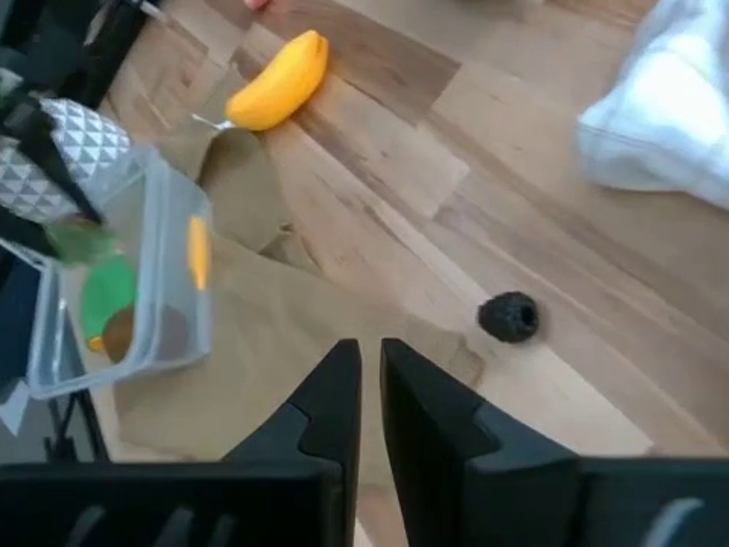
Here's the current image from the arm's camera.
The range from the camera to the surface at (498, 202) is 25 cm.
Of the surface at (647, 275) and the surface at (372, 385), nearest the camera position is the surface at (647, 275).
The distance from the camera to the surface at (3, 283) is 66 cm.
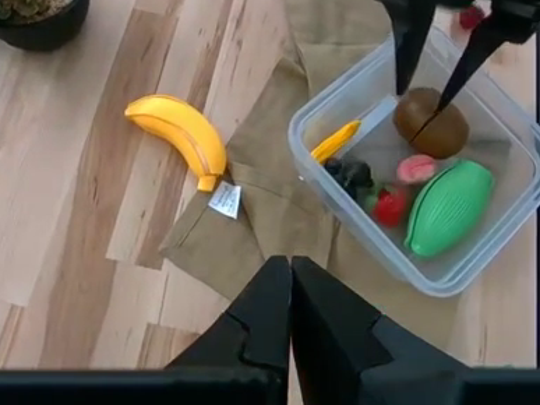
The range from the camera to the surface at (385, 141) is 41 cm.
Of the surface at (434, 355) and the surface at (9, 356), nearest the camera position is the surface at (434, 355).
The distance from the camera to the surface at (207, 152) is 36 cm.
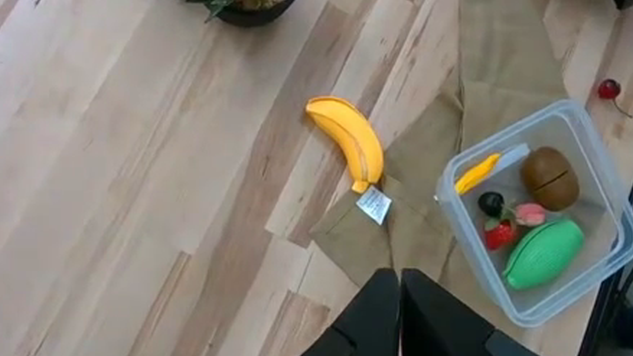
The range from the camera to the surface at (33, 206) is 40 cm.
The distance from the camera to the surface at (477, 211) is 47 cm.
